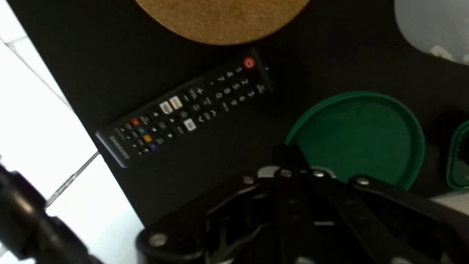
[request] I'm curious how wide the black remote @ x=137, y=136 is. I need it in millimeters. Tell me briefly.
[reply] Edge to edge, the black remote @ x=137, y=136 spans 42 mm.
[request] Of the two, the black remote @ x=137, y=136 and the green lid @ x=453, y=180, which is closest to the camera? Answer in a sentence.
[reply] The black remote @ x=137, y=136 and the green lid @ x=453, y=180 differ in depth, and the closer of them is the black remote.
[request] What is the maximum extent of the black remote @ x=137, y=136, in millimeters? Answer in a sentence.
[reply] The true length of the black remote @ x=137, y=136, not its pixel size, is 168 mm.
